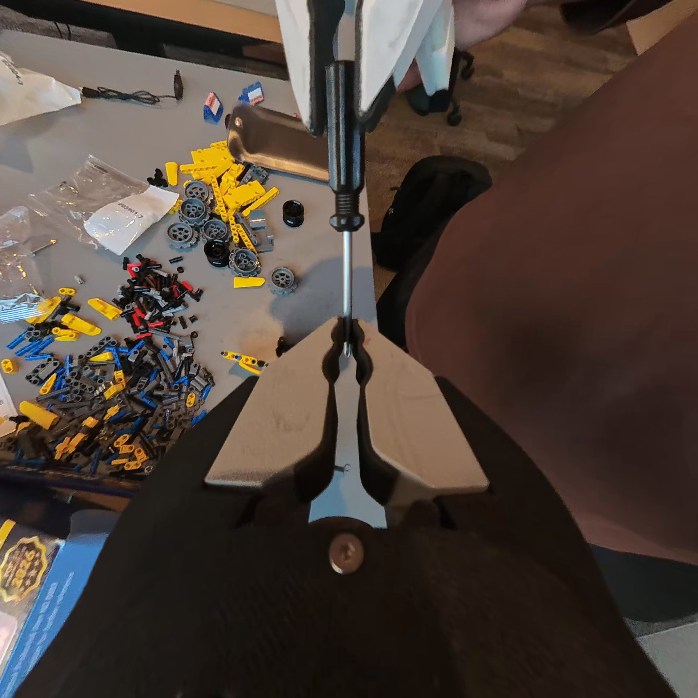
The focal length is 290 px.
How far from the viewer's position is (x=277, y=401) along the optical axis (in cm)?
8.6

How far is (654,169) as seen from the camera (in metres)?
0.168

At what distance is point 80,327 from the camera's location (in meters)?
0.335

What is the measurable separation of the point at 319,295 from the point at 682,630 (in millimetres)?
1845

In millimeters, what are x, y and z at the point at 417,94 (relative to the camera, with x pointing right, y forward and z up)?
(352, 1514, 1317)

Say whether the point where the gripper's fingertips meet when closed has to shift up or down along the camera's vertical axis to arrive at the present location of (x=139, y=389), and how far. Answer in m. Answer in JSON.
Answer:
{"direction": "down", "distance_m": 0.060}

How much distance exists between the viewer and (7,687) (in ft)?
0.499

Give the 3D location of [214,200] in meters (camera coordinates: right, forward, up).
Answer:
(-0.190, 0.413, 0.209)

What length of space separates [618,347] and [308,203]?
0.414m

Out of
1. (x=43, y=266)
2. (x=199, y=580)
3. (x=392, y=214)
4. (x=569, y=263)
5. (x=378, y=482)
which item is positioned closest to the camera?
(x=199, y=580)

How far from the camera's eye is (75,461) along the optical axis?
0.304 m

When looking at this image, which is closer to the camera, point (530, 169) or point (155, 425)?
point (530, 169)

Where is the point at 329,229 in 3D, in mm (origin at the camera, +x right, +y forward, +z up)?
(-29, 441, 180)

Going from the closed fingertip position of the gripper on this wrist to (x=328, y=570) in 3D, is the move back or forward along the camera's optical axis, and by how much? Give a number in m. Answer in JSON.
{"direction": "back", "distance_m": 0.104}

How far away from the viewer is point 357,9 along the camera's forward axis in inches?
3.39

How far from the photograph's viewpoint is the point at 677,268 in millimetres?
160

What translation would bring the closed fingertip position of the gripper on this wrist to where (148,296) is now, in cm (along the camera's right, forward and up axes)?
(-24.3, 20.4, 4.9)

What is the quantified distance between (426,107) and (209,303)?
5.855 feet

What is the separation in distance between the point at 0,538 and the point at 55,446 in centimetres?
15.5

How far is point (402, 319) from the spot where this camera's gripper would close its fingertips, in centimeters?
28.4

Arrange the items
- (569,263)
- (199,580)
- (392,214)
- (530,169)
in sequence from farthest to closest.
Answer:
(392,214)
(530,169)
(569,263)
(199,580)

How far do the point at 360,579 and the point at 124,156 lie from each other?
22.21 inches

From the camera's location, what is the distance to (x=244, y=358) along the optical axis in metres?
0.320

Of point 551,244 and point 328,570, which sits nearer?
point 328,570

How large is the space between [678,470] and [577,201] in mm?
180

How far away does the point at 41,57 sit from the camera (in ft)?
1.371

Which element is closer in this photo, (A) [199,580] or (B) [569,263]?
(A) [199,580]
